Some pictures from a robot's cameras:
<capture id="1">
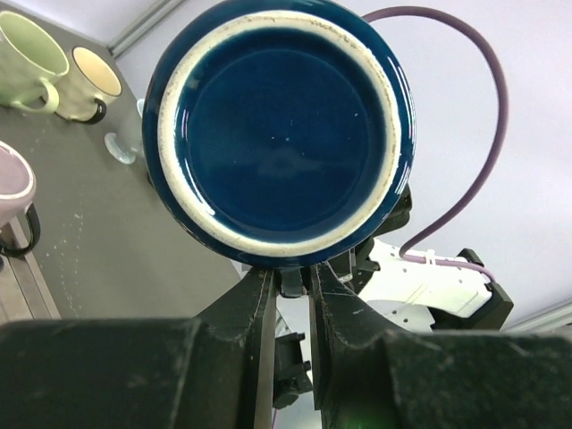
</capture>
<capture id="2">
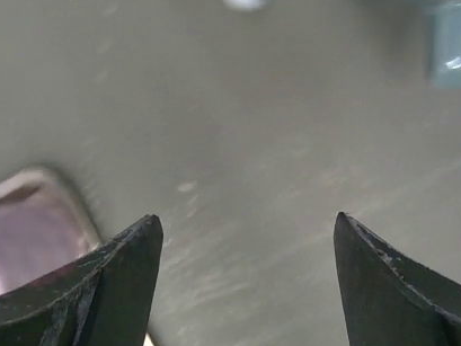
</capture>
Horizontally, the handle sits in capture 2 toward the right.
